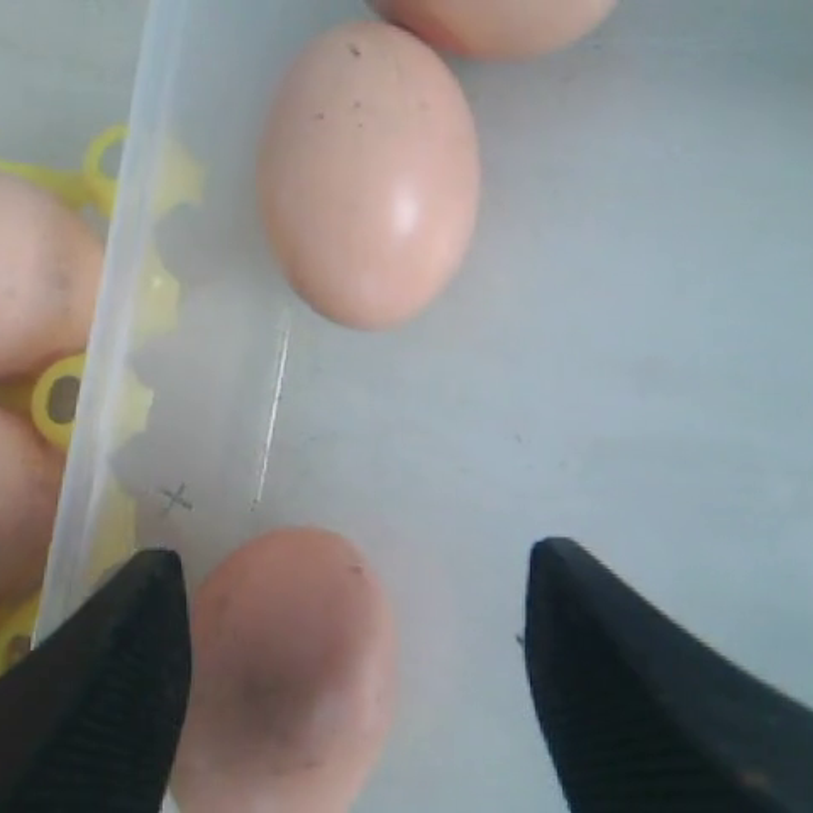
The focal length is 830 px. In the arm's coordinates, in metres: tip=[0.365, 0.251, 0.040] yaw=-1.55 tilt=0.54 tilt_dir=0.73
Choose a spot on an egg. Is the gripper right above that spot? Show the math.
Egg: pixel (290, 659)
Going straight down, the gripper lands at: (446, 547)
Offset right in the image ≈ -0.015 m
Offset up in the image ≈ -0.013 m
Image right, in the arm's axes = (cos(yaw), sin(yaw)) = (cos(-1.55), sin(-1.55)) = (0.021, -1.000)
Image up, in the arm's axes = (-sin(yaw), cos(yaw)) = (1.000, 0.021)
Move = offset right * image right + offset up * image up = -0.015 * (0.021, -1.000) + (-0.013) * (1.000, 0.021) = (-0.013, 0.015) m
New position = tip + move = (0.365, 0.251) + (-0.013, 0.015) = (0.352, 0.266) m
Length of the move = sqrt((-0.013)^2 + 0.015^2) = 0.01985 m
Lined up (within 0.02 m)? 0.01985 < 0.02, so yes
